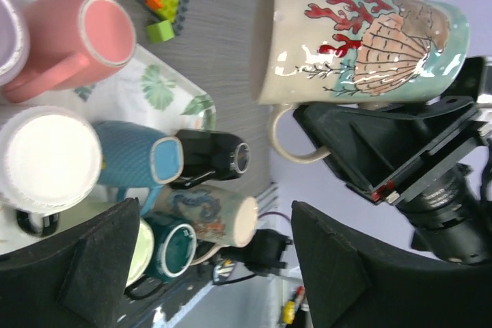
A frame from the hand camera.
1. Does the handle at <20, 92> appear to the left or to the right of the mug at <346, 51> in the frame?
left
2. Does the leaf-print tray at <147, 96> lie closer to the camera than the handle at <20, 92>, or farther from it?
farther
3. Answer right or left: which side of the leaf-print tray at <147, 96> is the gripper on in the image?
right
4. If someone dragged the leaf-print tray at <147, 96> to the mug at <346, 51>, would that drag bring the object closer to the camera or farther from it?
closer
